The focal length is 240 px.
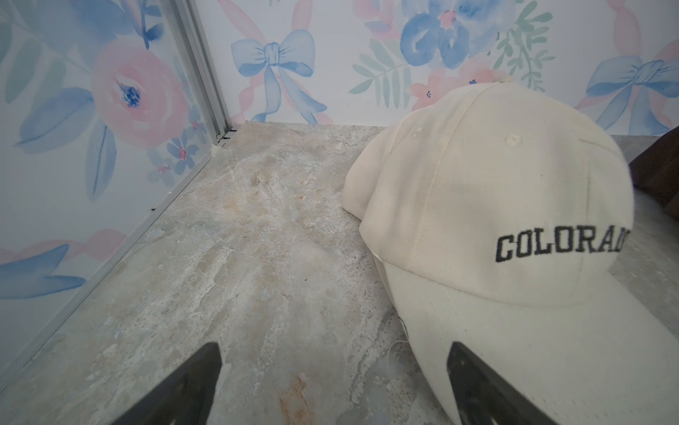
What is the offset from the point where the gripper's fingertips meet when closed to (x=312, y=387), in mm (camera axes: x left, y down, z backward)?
(15, 54, -59)

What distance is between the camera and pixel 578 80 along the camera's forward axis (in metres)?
0.368

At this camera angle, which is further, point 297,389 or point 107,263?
point 107,263

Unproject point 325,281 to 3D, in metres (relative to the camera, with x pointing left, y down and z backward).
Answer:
(0.008, 0.053, -0.207)

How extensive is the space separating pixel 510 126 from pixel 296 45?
1.175 feet

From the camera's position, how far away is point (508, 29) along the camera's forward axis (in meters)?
0.341

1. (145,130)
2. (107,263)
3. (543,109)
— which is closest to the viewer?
(543,109)

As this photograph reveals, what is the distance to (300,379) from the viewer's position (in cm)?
15.7

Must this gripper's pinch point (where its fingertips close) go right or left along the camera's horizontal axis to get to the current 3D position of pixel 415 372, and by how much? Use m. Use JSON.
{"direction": "right", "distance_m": 0.054}

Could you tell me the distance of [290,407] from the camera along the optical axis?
147mm

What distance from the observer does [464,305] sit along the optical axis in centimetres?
14.8

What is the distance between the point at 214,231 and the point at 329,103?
0.974 ft

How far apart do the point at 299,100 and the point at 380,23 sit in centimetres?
17.1

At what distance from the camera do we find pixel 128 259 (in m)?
0.231

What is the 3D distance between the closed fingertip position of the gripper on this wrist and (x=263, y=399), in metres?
0.092

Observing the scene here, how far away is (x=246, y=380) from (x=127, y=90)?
355 mm

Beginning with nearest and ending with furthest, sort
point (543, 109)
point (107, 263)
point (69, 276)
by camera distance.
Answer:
point (543, 109)
point (69, 276)
point (107, 263)

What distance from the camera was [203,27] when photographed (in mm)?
381

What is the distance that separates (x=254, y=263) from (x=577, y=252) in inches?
9.02

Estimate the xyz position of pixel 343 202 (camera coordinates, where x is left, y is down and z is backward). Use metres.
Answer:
(-0.010, -0.014, -0.265)

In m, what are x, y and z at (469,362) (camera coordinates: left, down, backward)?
(-0.045, 0.046, -0.080)

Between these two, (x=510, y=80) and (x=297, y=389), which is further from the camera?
(x=510, y=80)

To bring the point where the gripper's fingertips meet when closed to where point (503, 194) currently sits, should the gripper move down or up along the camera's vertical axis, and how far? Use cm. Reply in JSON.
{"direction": "up", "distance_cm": 6.2}

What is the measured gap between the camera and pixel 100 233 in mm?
278

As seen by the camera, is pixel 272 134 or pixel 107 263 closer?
pixel 107 263

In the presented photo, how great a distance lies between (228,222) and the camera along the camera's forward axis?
0.261m

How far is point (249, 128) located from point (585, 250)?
0.441 m
